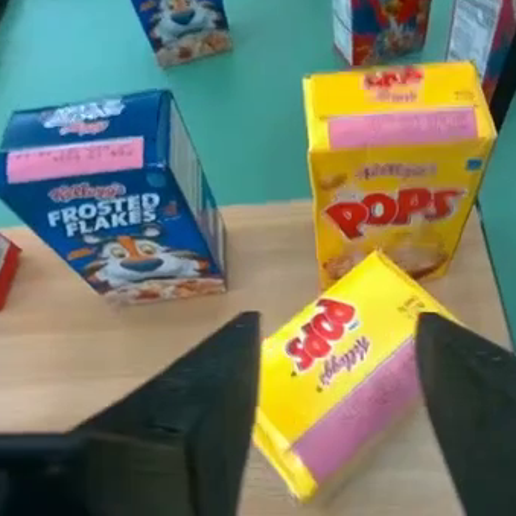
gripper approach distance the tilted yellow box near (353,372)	2.2 cm
